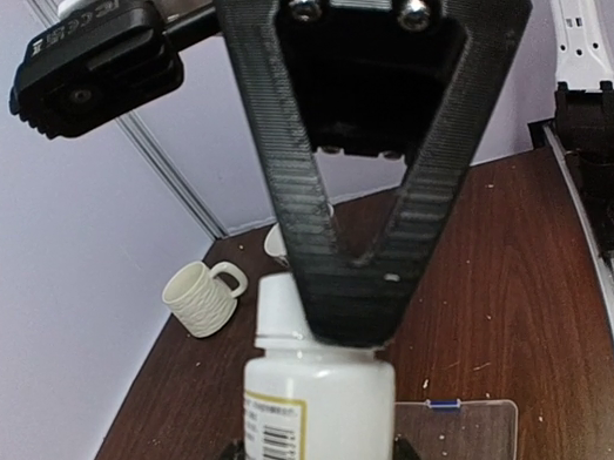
- Say whether the point at (162, 203) is located less than 0.6 m from the camera that shot this.
- no
- What's the depth to the point at (49, 67)? Use m.
- roughly 0.091 m
- Estimate the camera's range to the point at (76, 4). Use m.
- roughly 0.094 m
- In three-dimensional space, how far apart are the point at (76, 4) and the point at (413, 34)? Use m.
- roughly 0.099 m
- How much distance separates the camera from the point at (413, 34)? Use m.
- roughly 0.070 m
- Tell me whether the point at (584, 245) is closer to the camera than the point at (143, 343).
- yes
- What's the range from the camera to the point at (123, 358)? Use m.
- roughly 0.650 m
- In three-dimensional space, how far apart are the point at (162, 203) and the point at (49, 67)? Use m.
- roughly 0.774 m
